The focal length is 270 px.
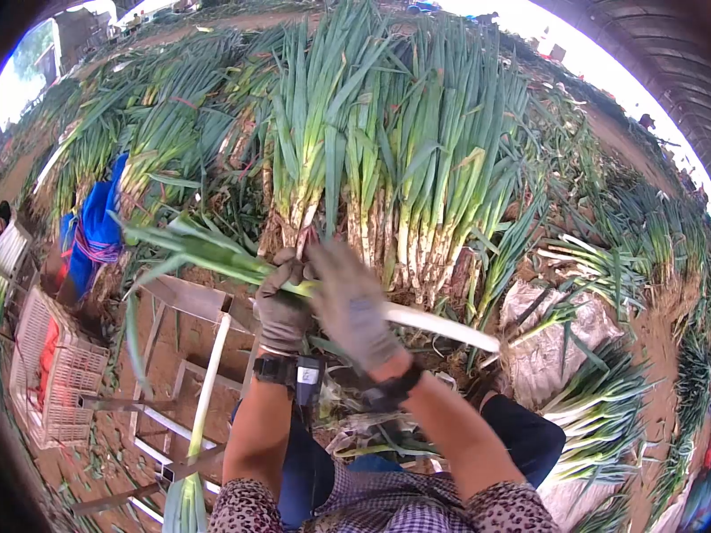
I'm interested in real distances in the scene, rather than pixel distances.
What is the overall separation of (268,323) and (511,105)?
1284 mm

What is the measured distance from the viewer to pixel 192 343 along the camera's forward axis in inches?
30.80

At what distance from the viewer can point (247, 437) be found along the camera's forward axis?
27.1 centimetres

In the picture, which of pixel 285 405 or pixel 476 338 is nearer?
pixel 285 405

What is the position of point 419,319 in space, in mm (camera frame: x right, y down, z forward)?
(92, 76, 379)

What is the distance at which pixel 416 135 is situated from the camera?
69.1cm

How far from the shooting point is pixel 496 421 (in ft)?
1.79

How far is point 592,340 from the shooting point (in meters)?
0.97

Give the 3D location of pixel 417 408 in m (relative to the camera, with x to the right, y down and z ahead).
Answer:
(0.077, 0.180, 0.308)

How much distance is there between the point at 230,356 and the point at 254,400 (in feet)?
1.97

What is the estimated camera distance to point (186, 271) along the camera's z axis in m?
0.89

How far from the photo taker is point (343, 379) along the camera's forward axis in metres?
0.77

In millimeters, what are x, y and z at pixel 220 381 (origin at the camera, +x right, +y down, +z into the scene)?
(-437, 363, 742)

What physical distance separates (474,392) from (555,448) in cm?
43.5

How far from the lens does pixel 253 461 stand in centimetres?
26.3

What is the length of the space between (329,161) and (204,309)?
21.78 inches

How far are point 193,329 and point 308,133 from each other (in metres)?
0.75

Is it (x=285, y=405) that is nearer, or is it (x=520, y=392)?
(x=285, y=405)

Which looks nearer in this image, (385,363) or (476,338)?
(385,363)

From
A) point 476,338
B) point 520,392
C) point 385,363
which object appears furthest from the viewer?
point 520,392

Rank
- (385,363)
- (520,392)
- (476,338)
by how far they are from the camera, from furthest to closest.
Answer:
1. (520,392)
2. (476,338)
3. (385,363)

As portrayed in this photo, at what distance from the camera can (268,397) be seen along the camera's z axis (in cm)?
30.8

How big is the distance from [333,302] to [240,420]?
19.8 centimetres
